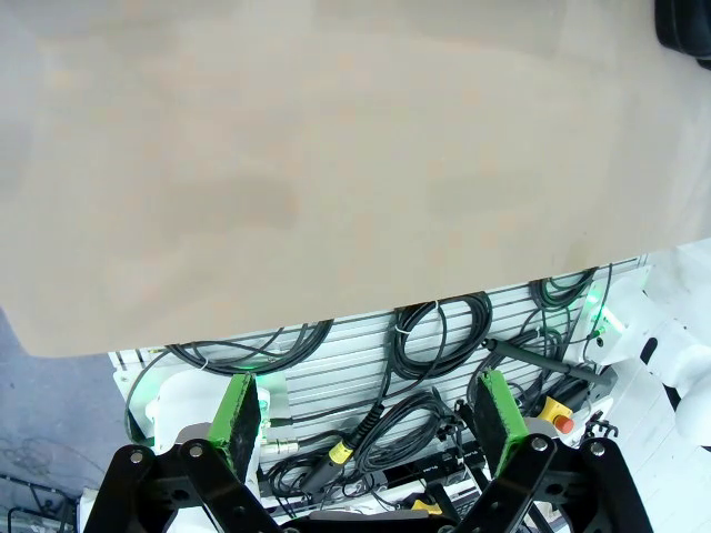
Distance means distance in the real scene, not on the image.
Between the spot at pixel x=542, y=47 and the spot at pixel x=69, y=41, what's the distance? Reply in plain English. approx 365 mm
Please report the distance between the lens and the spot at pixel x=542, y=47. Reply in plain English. It's 283 mm away.
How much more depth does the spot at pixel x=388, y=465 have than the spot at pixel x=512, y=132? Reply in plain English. Estimated 416 mm.
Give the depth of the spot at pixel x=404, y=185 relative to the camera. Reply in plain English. The camera is 313 mm from the spot at pixel x=404, y=185.
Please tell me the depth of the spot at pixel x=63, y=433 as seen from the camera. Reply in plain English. 1416 mm, roughly.
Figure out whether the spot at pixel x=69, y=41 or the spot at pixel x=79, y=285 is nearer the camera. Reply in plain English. The spot at pixel x=69, y=41 is the nearer one.
